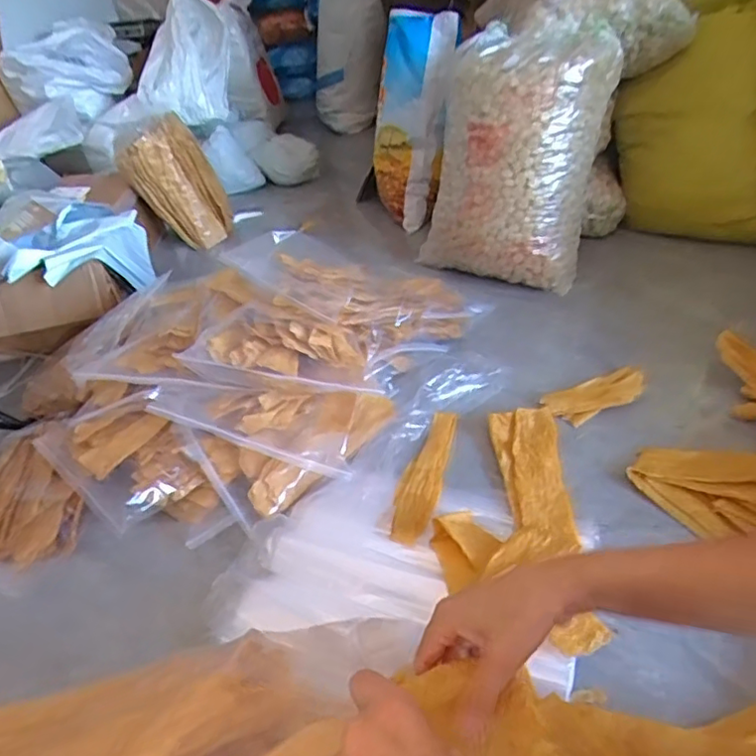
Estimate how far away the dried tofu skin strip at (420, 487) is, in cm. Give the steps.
Edges: (446, 412), (402, 544)
Physical size ≈ 24.1 cm
Size in the image = √((446 − 402)² + (544 − 412)²) = 139 px
Focal length ≈ 610 px
Distance from the camera = focal length × physical size / size in the image = 610 × 24.1 / 139 = 105.8 cm
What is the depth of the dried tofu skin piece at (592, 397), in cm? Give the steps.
Edges: (543, 407), (643, 373)
Physical size ≈ 20.0 cm
Size in the image = √((643 − 543)² + (407 − 373)²) = 106 px
Distance from the camera = focal length × physical size / size in the image = 610 × 20.0 / 106 = 115.1 cm
